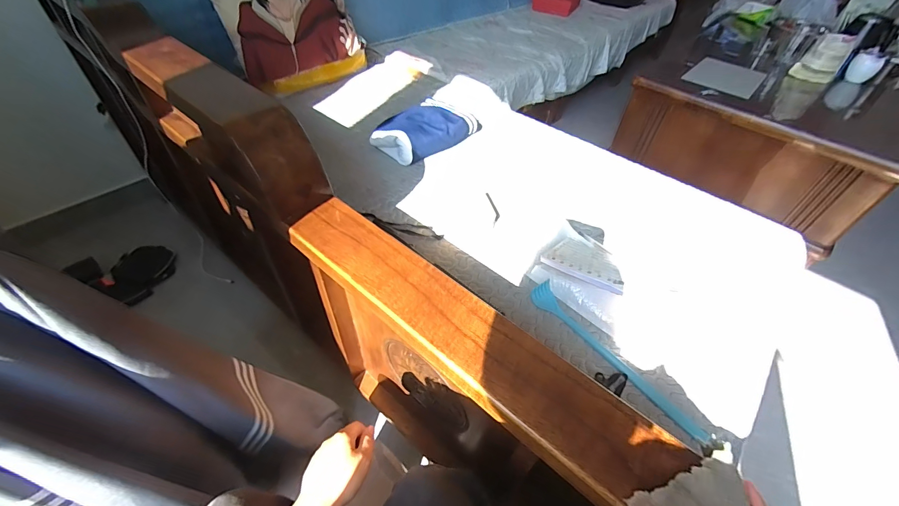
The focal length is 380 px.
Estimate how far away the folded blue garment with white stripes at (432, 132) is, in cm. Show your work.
Edge pixels: (386, 154), (468, 113)
True span ~ 25.0 cm
Apparent span = sqrt((468 - 386)**2 + (154 - 113)**2) = 92 px
Distance from the camera = focal length * true span / apparent span = 380 * 25.0 / 92 = 103.3 cm
